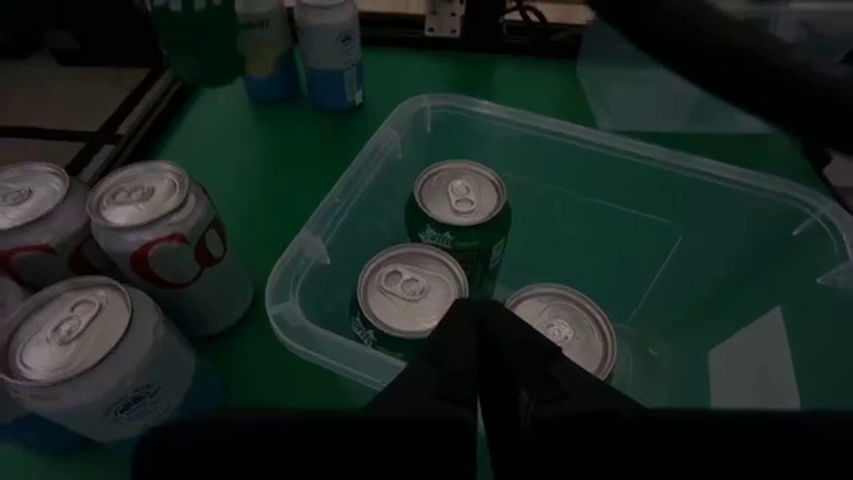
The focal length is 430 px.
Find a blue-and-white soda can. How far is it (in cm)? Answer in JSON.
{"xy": [333, 44], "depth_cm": 44.4}
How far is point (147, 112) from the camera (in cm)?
47.7
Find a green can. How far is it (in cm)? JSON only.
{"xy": [457, 206], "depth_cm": 25.0}
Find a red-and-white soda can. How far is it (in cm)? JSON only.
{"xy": [157, 228], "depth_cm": 24.3}
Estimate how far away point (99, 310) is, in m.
0.205
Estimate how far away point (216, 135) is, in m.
0.479
